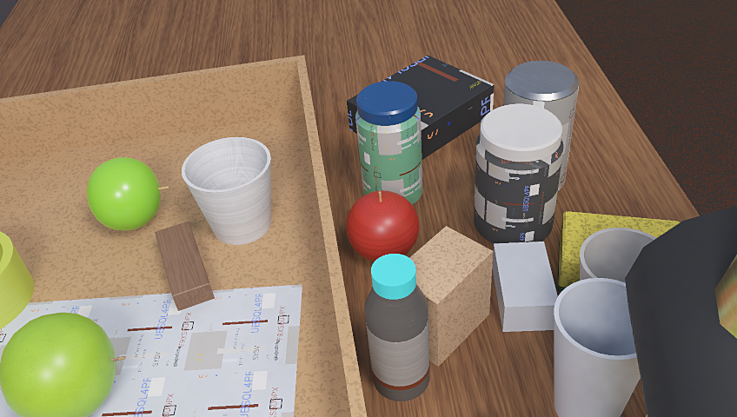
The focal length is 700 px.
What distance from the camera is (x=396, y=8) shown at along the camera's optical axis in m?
1.030

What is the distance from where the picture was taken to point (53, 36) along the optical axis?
1046 millimetres

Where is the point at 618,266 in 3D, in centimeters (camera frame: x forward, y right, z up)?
(55.0, 19.7, -4.6)

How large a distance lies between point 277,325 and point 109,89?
360 millimetres

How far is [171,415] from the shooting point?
53.4 cm

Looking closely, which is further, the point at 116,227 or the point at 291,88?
the point at 291,88

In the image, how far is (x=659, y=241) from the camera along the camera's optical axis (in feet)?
1.082

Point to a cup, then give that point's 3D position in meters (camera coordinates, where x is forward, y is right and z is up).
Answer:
(600, 332), at (0.498, 0.166, -0.089)

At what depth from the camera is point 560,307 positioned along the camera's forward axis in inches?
18.23

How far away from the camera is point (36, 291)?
2.113ft

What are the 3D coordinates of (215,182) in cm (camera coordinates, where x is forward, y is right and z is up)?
(68.5, -15.0, 2.5)

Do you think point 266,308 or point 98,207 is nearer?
point 266,308

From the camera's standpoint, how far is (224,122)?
82.3 centimetres

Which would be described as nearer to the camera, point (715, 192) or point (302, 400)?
point (302, 400)

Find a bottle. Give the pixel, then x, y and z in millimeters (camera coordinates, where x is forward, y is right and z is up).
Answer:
(397, 329), at (475, 20, -83)

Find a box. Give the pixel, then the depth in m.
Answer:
(453, 288), 0.511 m

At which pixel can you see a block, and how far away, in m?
(524, 286), 0.567 m

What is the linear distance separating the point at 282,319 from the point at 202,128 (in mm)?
319

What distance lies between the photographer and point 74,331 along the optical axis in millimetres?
504

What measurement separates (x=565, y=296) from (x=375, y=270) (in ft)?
0.422

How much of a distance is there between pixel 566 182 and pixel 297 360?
1.089 ft
